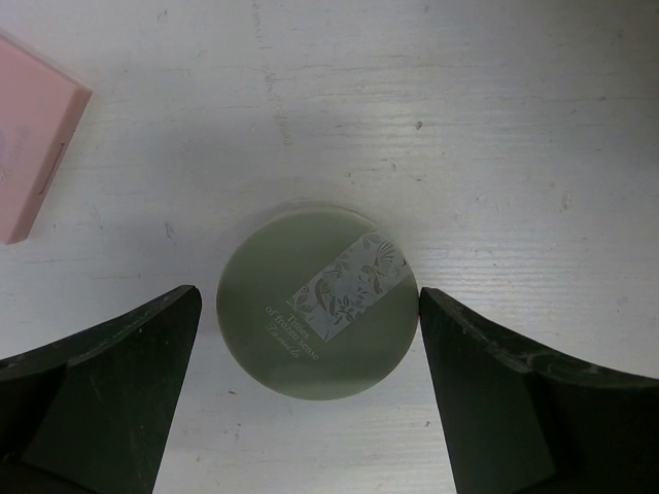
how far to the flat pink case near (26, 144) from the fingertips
Roughly 12.6 centimetres.
